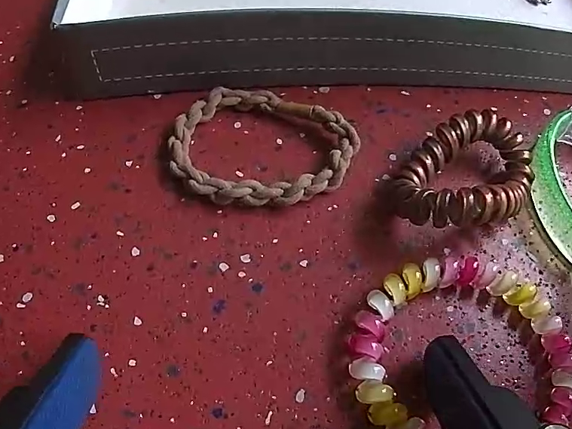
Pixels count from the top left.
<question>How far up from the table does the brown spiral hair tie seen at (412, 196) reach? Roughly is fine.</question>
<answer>2 cm</answer>
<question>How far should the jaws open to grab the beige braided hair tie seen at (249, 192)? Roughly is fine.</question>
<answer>6 cm</answer>
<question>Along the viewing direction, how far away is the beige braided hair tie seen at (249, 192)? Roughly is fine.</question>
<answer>14 cm</answer>
